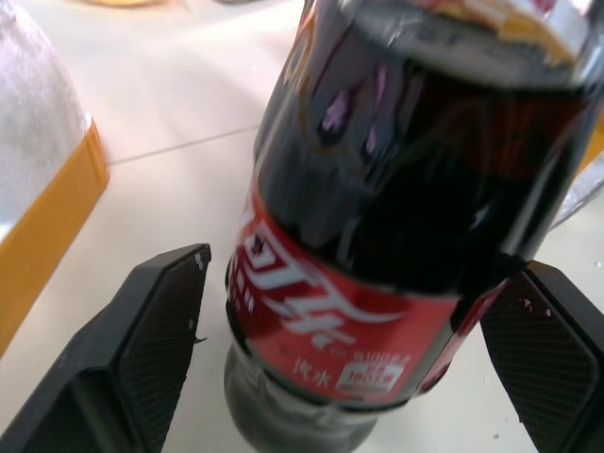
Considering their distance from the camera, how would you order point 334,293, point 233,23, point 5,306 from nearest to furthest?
point 334,293 < point 5,306 < point 233,23

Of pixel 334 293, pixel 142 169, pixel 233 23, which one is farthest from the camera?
pixel 233 23

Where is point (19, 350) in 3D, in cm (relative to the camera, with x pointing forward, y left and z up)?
(12.7, 9.8, -4.3)

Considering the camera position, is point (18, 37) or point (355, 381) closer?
point (355, 381)

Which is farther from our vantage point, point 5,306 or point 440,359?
point 5,306

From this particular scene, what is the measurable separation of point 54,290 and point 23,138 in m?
0.058

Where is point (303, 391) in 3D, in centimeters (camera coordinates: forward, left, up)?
(7.0, 0.0, -3.1)

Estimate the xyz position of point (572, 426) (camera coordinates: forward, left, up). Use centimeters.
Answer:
(6.2, -4.5, -3.3)

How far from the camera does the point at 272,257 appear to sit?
6.3cm

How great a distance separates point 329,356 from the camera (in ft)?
0.207

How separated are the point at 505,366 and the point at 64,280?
155 mm

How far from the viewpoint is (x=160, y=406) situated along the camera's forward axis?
0.067 metres

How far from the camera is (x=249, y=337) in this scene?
7.4 centimetres

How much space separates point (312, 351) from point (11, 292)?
0.395 ft

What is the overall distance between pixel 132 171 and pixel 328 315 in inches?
6.53

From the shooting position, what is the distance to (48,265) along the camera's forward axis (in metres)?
0.146

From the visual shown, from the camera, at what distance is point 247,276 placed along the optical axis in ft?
0.230

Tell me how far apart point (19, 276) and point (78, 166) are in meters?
0.052

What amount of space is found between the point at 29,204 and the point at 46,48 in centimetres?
6.1

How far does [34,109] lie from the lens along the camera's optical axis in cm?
13.1

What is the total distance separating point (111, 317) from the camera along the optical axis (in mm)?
63

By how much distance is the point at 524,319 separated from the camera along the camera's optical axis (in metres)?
0.074

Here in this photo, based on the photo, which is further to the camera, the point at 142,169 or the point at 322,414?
the point at 142,169
